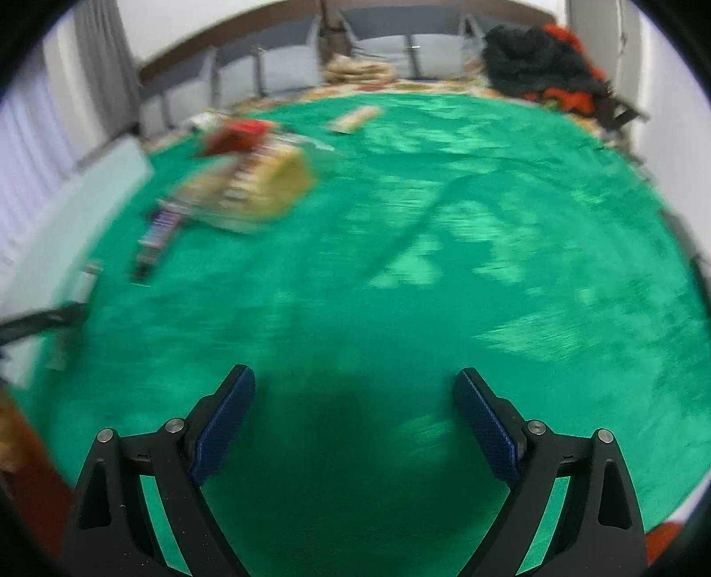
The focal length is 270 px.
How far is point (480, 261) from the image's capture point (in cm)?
15.5

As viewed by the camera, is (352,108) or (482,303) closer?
(482,303)

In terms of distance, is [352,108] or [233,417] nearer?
[233,417]

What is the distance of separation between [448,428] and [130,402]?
18.3 centimetres

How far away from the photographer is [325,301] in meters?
0.151

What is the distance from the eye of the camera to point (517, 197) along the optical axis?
0.192 m

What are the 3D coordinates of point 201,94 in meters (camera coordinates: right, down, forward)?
(-0.797, -1.058, 1.002)

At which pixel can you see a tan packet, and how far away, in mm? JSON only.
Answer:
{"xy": [355, 118], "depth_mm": 312}

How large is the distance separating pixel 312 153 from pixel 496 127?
288mm

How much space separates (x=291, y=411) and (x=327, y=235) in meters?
0.117

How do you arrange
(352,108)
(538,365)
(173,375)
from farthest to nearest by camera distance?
(352,108), (173,375), (538,365)

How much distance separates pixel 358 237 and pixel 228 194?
3.68 inches

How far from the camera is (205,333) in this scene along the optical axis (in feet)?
0.486

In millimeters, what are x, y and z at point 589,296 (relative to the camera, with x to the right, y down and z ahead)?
(151, 1, 128)

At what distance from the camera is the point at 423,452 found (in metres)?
0.098

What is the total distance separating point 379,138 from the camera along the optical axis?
28.7cm

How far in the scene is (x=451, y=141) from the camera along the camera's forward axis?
26.9cm

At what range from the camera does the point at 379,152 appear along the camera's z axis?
10.24 inches
